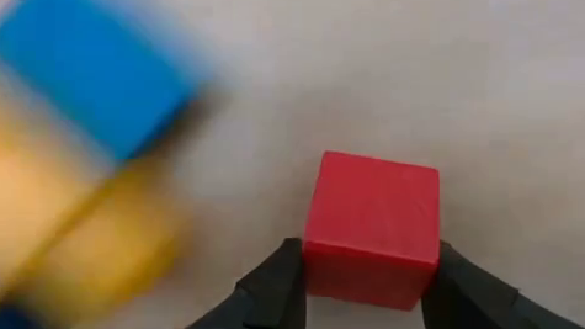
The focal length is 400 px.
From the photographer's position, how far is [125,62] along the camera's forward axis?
90mm

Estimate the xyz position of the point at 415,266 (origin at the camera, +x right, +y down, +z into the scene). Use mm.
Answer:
(28, 23, 86)

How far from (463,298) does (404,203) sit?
2.7 centimetres

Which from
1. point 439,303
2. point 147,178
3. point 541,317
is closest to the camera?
point 541,317

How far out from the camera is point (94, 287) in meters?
0.088

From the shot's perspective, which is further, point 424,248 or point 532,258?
point 532,258

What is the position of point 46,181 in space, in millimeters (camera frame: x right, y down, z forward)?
(-49, 4, 84)

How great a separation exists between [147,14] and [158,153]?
0.037m

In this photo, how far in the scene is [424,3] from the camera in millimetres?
109

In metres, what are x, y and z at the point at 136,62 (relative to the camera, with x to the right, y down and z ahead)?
(-0.033, -0.022, 0.091)

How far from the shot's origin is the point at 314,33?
0.111m

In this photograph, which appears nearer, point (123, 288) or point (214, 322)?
point (214, 322)

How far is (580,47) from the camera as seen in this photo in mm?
107

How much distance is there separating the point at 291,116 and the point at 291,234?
0.034 meters

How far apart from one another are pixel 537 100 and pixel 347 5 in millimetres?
60

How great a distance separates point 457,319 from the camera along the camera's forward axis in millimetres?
76

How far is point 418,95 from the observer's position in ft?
0.363

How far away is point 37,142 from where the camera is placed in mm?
85

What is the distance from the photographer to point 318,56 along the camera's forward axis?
11.1cm

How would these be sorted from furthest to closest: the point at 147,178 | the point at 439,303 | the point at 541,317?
the point at 147,178
the point at 439,303
the point at 541,317

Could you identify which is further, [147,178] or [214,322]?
[147,178]

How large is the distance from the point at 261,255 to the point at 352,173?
39 mm

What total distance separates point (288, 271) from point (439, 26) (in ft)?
0.256
